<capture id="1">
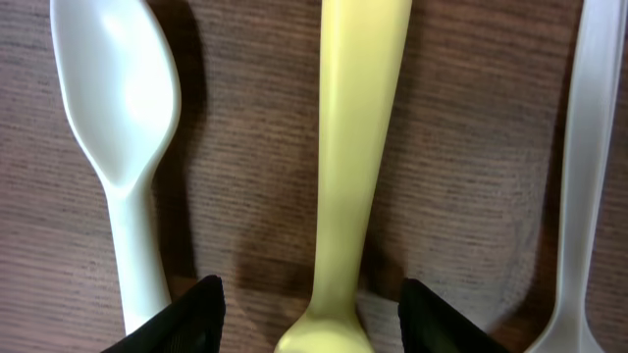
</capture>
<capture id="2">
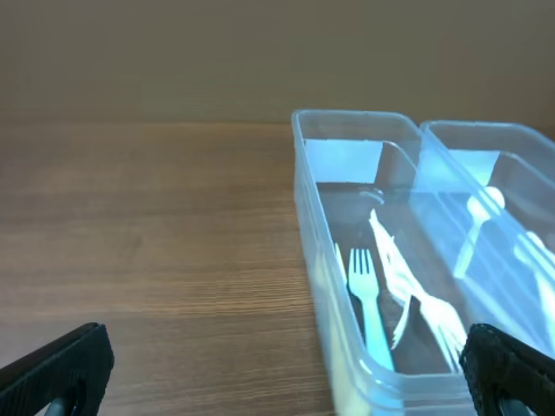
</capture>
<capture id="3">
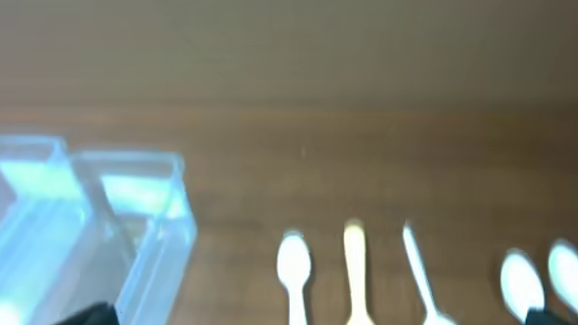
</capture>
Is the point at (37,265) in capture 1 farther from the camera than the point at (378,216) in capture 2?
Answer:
no
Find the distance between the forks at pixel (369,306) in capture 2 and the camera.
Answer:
31.5 cm
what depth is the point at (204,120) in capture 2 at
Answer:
60.3 cm
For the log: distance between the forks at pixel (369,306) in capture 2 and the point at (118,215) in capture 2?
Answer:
27.0 cm
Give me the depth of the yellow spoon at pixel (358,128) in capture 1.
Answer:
8.2 cm
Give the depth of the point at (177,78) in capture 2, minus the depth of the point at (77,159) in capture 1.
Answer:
46.2 cm
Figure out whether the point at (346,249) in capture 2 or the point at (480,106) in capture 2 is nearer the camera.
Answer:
the point at (346,249) in capture 2
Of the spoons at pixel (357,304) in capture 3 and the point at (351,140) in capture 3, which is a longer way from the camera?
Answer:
the point at (351,140) in capture 3
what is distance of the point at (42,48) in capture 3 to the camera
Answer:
61.5 cm
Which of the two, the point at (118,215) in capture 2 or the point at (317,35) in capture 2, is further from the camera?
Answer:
the point at (317,35) in capture 2
